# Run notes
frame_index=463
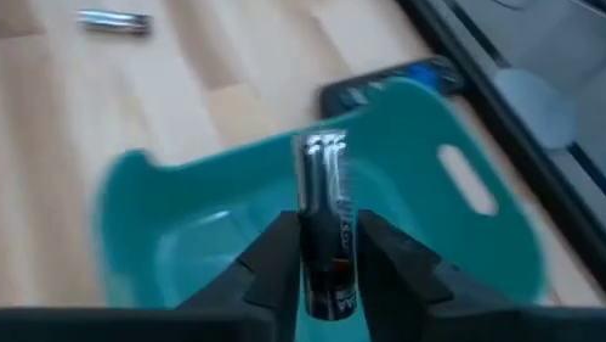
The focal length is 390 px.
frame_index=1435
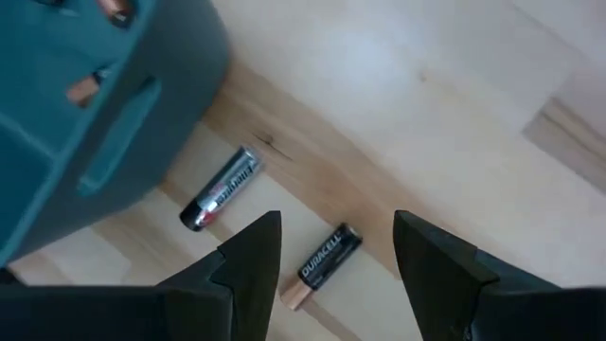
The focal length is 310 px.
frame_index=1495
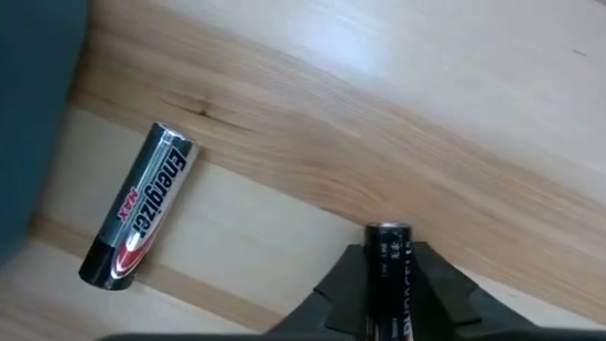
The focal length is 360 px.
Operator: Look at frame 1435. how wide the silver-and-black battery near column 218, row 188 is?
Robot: 15 millimetres.
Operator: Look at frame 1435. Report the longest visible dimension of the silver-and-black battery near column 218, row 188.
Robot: 52 millimetres.
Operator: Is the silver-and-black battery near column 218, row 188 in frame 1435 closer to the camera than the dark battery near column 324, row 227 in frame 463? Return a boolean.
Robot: False
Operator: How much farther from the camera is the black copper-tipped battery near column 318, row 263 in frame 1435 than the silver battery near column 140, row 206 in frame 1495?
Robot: 52 millimetres.
